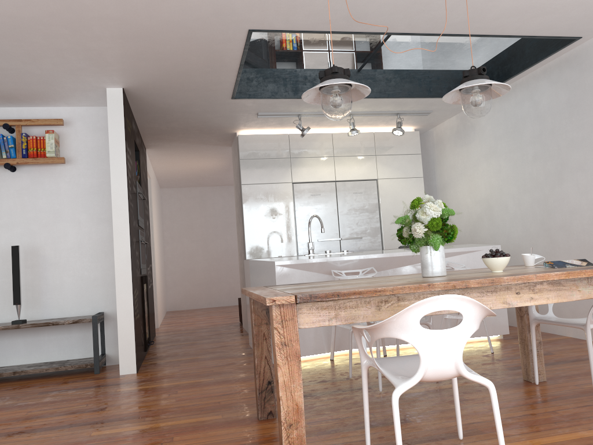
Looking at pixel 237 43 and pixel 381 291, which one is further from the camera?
pixel 237 43

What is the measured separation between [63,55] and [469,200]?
4.57 m

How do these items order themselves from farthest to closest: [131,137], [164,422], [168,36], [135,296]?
[131,137] > [135,296] > [168,36] > [164,422]

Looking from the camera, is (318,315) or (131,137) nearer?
(318,315)

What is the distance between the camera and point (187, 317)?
8.81 m

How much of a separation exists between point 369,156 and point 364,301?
181 inches

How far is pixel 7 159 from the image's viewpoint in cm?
470

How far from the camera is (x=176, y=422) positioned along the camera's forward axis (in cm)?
295

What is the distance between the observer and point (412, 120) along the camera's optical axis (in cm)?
645

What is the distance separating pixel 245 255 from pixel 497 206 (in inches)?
115

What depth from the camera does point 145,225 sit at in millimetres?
6173

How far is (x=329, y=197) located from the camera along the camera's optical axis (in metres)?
6.48

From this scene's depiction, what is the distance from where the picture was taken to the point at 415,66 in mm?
5411

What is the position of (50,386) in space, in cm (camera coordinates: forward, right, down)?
(412, -198, 132)

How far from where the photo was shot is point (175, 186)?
34.3 ft

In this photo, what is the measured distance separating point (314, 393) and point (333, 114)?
1801 mm

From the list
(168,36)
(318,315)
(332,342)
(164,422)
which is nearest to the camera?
(318,315)

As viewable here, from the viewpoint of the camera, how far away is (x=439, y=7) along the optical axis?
11.4ft

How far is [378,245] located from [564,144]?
8.50 feet

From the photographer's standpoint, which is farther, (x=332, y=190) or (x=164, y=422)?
(x=332, y=190)

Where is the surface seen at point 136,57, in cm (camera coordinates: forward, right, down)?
(393, -123, -127)

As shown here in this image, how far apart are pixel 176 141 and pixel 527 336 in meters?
4.91

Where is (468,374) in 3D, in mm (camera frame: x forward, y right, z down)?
(1980, 664, 584)
